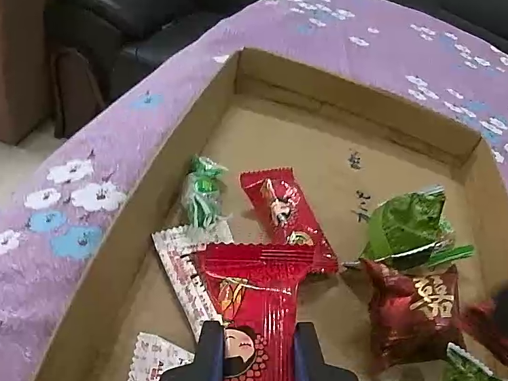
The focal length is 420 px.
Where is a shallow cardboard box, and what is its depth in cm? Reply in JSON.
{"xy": [357, 145], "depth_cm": 29.3}
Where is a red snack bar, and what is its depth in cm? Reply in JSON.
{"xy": [278, 200], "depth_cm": 21.0}
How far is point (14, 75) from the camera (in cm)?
109.3
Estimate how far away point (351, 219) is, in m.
0.24
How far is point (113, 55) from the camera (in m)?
1.11
